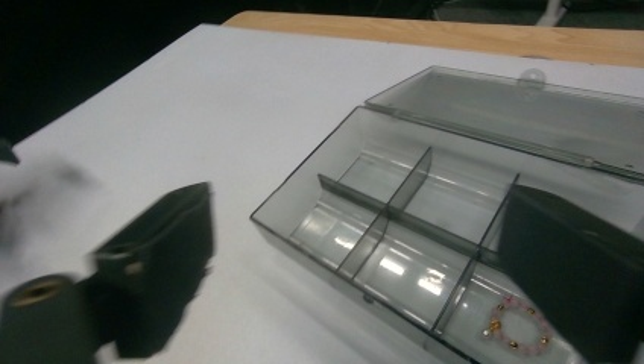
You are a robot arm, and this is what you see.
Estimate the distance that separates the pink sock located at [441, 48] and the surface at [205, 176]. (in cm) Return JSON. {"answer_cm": null}
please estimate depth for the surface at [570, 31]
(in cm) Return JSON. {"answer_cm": 36.1}
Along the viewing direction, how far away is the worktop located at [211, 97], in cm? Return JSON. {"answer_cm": 41.9}
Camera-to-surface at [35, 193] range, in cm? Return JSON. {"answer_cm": 37.1}
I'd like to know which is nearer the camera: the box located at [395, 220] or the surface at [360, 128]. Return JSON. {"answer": "box located at [395, 220]"}
